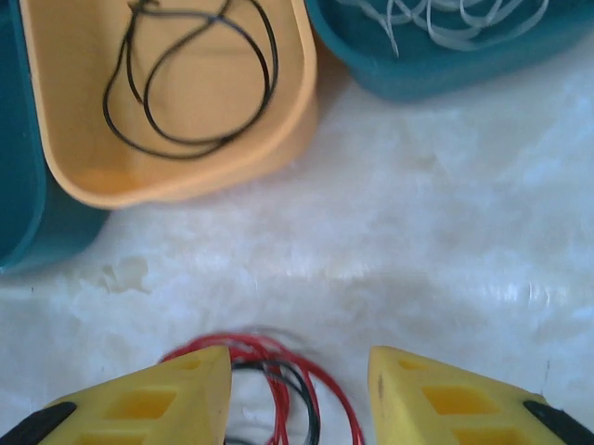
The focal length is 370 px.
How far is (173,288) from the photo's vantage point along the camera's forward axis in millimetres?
254

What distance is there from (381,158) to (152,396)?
0.619ft

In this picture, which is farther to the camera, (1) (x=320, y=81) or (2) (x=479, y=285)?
(1) (x=320, y=81)

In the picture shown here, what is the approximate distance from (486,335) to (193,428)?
188 mm

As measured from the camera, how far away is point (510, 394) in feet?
0.217

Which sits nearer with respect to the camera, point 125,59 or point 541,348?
point 541,348

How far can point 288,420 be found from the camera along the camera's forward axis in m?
0.227

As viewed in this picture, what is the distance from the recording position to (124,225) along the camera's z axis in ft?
0.877

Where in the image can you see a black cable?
(146, 100)

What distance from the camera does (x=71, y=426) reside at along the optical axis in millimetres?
58

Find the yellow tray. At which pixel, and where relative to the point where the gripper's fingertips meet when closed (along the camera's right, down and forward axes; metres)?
(306, 65), offset (0.004, -0.111, 0.078)

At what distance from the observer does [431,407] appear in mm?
63

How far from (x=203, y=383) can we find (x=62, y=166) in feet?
0.620

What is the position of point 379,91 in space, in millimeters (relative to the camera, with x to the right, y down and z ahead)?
(46, -75, 203)

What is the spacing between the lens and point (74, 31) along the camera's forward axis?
0.246m

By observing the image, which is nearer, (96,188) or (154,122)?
(96,188)

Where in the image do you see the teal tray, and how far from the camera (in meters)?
[418, 79], 0.169 meters

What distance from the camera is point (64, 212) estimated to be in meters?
0.221

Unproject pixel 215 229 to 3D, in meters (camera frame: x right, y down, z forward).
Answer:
(-0.055, 0.002, 0.249)

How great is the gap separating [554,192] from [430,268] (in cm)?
7.9

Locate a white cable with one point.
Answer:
[445, 23]
